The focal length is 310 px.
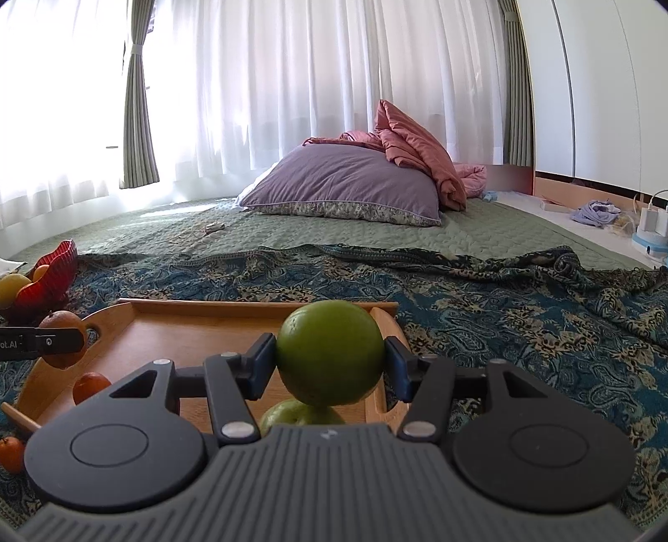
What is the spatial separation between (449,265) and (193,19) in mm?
1953

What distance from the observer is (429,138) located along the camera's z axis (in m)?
1.091

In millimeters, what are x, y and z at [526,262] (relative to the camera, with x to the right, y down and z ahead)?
(319, -6, 433)

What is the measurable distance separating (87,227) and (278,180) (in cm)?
106.1

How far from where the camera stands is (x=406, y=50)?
136.6cm

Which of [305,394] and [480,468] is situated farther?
[305,394]

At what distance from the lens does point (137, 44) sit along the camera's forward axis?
1212 mm

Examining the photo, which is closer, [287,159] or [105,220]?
[287,159]

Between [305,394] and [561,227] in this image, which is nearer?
[305,394]

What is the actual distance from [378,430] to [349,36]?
1.793m

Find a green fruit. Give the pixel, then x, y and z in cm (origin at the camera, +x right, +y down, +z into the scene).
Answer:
(330, 352), at (0.0, 3.1, 10.9)

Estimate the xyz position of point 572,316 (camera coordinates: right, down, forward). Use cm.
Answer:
(31.4, 6.6, 30.8)

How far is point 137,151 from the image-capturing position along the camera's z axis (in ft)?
4.694

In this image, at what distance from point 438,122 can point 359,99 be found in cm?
44.9

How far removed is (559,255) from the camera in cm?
40.1

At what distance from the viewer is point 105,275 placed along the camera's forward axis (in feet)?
1.765

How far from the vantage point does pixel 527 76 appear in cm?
121.4

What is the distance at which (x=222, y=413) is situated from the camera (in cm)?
6.3
